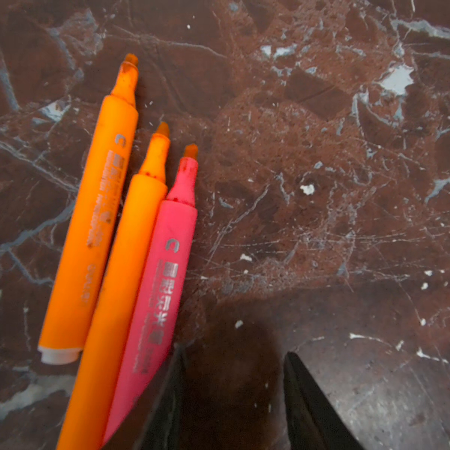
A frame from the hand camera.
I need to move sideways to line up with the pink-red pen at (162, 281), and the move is 25 millimeters left.
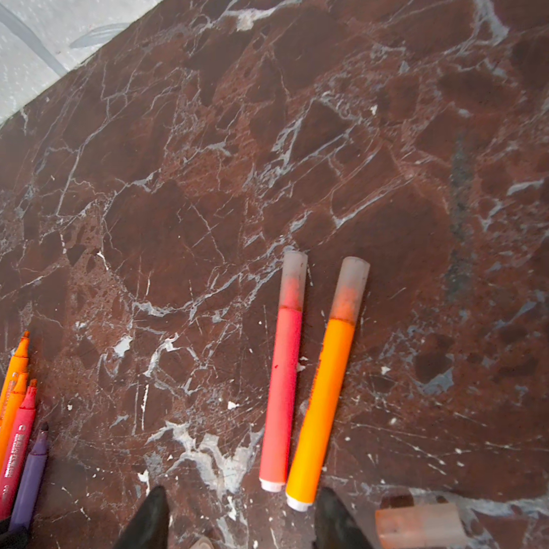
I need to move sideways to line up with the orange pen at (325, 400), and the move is 51 millimeters right.
